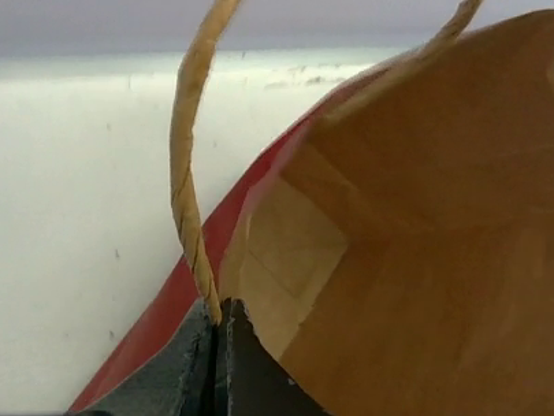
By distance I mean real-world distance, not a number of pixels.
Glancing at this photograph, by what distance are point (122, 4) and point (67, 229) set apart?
0.181 m

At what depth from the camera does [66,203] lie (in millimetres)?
416

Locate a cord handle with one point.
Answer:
[220, 21]

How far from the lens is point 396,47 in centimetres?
55.3

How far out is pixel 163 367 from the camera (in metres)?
0.094

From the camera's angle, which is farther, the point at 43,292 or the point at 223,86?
the point at 223,86

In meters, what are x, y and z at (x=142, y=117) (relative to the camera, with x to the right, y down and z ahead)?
(-0.116, -0.078, 0.457)

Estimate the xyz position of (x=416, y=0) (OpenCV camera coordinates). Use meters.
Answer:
(0.126, -0.188, 0.489)

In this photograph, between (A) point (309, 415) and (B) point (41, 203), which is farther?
(B) point (41, 203)

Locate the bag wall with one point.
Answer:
[469, 241]

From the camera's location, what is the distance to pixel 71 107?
44.3 cm

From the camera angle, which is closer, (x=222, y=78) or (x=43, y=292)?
(x=43, y=292)

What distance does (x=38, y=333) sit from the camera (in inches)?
15.00

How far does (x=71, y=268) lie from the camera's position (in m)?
0.402

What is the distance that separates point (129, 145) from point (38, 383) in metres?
0.198

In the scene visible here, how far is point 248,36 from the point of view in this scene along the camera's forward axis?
0.489 meters

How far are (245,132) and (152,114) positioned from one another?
0.083 metres

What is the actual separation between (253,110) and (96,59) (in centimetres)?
14.6

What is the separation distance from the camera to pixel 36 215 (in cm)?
40.7
